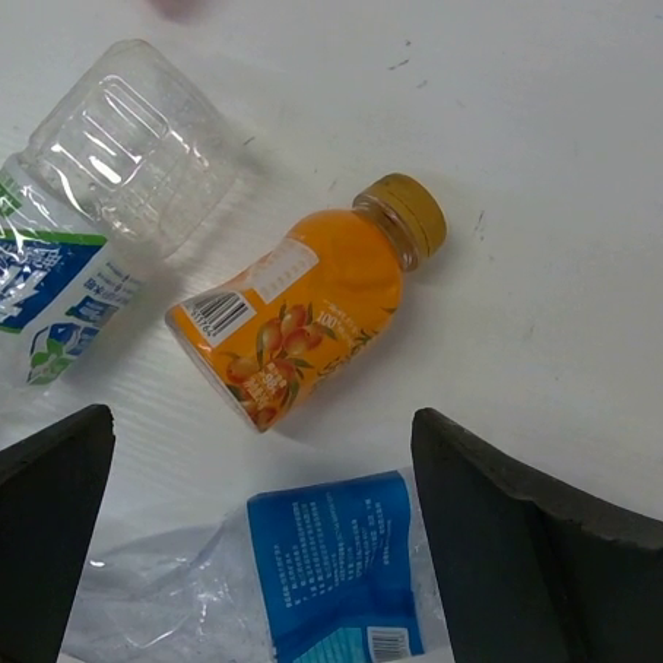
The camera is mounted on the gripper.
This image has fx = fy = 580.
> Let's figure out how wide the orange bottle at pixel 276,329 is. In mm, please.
52 millimetres
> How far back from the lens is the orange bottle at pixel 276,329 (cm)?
20.6 centimetres
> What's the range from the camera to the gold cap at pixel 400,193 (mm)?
232 millimetres
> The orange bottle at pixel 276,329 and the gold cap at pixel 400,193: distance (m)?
0.080 metres
